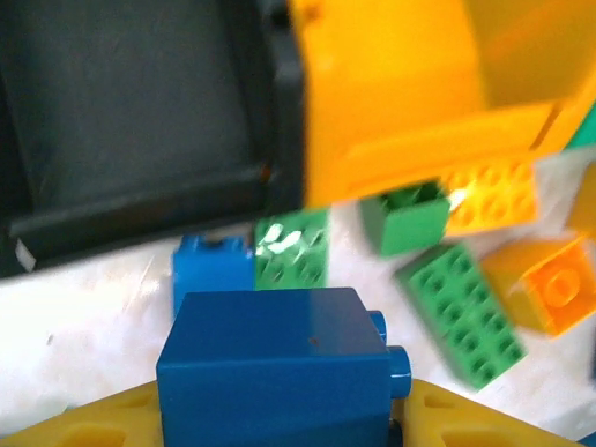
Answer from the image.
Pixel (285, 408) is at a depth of 7 centimeters.
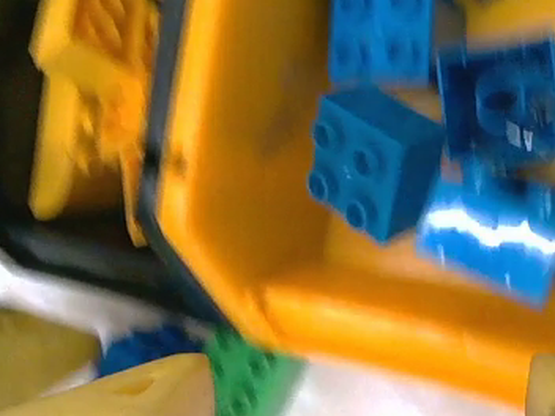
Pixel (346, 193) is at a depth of 17 centimeters.
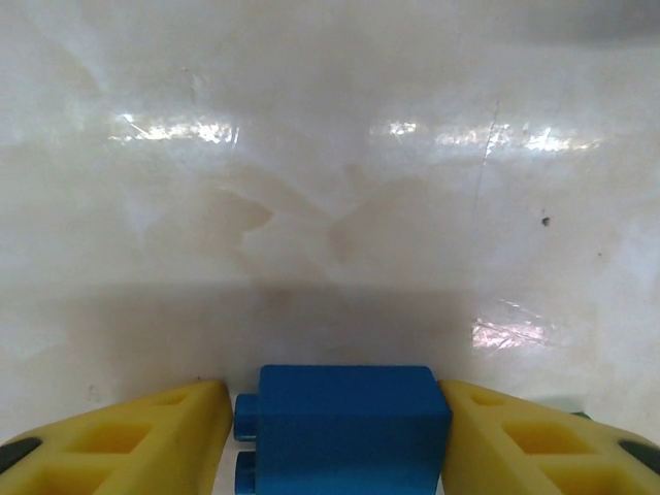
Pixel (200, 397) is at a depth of 8 centimeters.
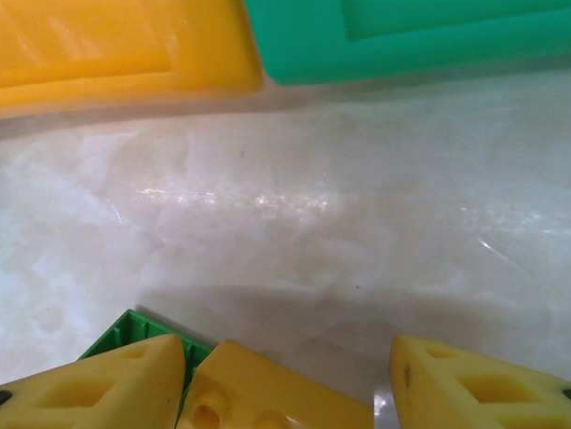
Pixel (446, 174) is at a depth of 9 centimeters.
